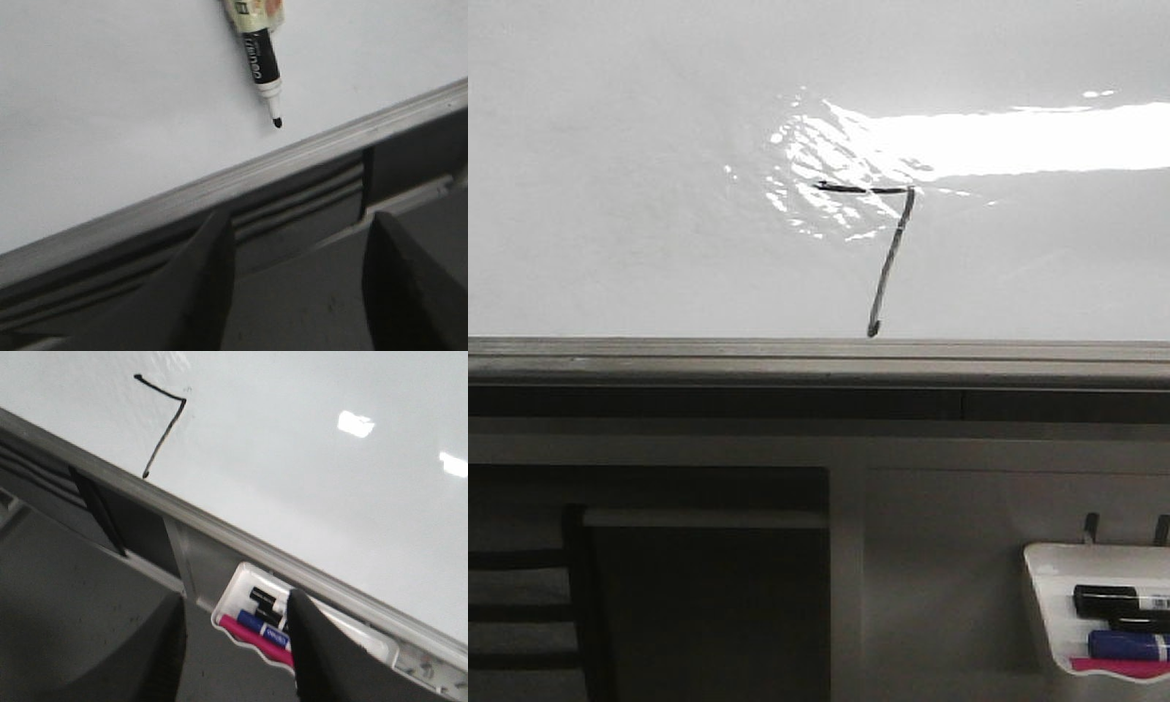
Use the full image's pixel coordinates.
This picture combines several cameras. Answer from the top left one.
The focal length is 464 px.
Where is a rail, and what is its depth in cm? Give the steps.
Location: (386, 120)
Opposite edges: (295, 144), (305, 168)
Apparent size = √((305 - 295)² + (168 - 144)²) = 26 px
Real size ≈ 1.7 cm
Distance = focal length · real size / apparent size = 464 · 1.7 / 26 = 30.3 cm
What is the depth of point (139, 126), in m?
0.258
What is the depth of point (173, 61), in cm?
24.8
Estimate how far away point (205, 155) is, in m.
0.275
